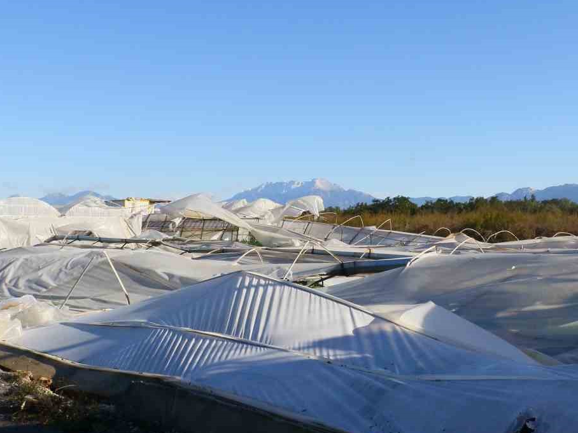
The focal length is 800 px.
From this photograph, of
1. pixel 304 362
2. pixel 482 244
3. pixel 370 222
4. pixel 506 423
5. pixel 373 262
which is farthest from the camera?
pixel 370 222

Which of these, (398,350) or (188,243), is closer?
(398,350)

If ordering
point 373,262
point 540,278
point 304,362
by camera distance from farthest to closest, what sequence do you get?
1. point 373,262
2. point 540,278
3. point 304,362

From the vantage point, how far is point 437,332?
5.68 m

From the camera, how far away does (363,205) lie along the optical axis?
40760mm

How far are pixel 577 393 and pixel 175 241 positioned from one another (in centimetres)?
1491

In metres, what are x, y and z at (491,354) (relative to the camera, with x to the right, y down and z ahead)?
(1.35, 0.92, 5.31)

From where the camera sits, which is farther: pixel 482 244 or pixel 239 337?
pixel 482 244

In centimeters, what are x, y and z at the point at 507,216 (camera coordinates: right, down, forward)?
(720, 1, 2603)

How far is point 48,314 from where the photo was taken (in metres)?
8.04

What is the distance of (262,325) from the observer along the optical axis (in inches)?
231

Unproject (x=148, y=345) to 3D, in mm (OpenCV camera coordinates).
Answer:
(-1049, 969, 6123)

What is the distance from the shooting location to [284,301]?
6098 mm

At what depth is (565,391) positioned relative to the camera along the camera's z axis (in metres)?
4.05

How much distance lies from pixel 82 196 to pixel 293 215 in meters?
24.6

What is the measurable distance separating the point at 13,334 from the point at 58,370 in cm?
113

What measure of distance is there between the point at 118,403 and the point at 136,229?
20.2 meters

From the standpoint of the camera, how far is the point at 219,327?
6.02 meters

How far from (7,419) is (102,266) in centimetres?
577

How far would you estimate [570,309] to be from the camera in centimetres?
742

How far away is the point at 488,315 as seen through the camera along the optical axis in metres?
7.91

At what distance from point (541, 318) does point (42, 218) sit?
69.6ft
